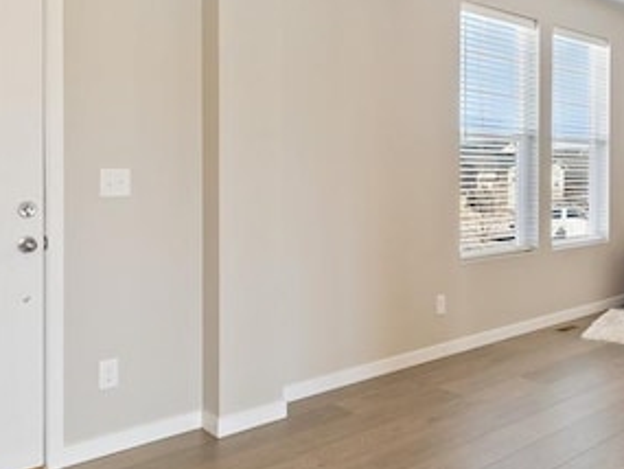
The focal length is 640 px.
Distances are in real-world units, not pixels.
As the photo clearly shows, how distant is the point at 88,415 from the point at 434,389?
1.73 metres

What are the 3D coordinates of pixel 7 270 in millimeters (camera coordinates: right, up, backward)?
(-1170, -127, -2774)

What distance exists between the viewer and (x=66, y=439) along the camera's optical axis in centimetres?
295

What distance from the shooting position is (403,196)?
154 inches

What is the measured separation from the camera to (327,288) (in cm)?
364

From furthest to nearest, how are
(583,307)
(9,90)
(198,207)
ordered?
(583,307), (198,207), (9,90)

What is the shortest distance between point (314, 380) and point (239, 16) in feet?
6.41

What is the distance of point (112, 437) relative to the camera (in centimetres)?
305

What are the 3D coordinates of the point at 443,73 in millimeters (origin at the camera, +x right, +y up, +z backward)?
(867, 1052, -4000)

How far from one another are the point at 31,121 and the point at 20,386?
3.49 ft

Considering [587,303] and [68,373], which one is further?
[587,303]

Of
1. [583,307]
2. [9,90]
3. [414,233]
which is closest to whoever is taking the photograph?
[9,90]

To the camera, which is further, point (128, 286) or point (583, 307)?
point (583, 307)

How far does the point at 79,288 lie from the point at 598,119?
4.28 meters

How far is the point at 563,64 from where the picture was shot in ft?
15.8

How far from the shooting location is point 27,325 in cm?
284

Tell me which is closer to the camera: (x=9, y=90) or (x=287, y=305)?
(x=9, y=90)

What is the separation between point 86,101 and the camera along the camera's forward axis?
2.85 m

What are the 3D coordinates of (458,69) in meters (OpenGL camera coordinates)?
(0.99, 1.10, -4.07)

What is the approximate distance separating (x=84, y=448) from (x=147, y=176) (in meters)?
1.18

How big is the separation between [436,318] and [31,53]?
2706mm

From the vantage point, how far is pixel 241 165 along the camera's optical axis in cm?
310

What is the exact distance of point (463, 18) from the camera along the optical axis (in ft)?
13.5
